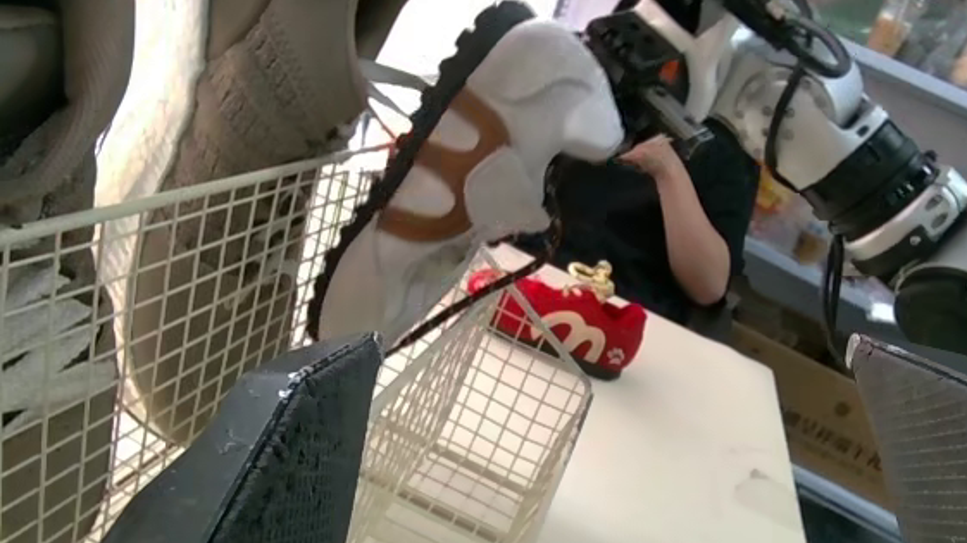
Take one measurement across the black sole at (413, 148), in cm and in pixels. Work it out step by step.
Physical size ≈ 14.4 cm
Edges: (307, 307), (513, 2)
Size in the image = sqrt((513 - 307)^2 + (307 - 2)^2) = 368 px
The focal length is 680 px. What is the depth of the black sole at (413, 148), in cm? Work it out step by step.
Depth = focal length * physical size / size in the image = 680 * 14.4 / 368 = 26.6 cm
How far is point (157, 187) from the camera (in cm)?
25.1
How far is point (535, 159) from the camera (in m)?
0.255
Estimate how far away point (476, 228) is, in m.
0.265
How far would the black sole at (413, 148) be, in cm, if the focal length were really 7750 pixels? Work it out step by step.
Depth = focal length * physical size / size in the image = 7750 * 14.4 / 368 = 303.3 cm
